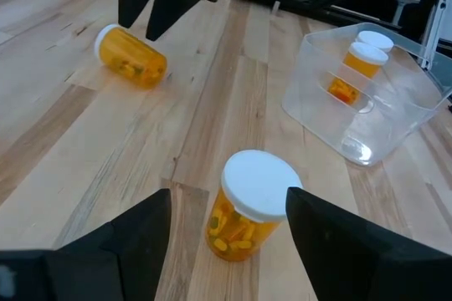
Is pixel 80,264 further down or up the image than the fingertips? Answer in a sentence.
Pixel 80,264 is further down in the image.

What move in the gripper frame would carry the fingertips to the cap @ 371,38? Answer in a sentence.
Go 20.2 cm to the right, 7.7 cm up and 28.4 cm forward.

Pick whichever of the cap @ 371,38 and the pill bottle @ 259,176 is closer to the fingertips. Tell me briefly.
The pill bottle sits closer.

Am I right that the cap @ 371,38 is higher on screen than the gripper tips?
Yes.

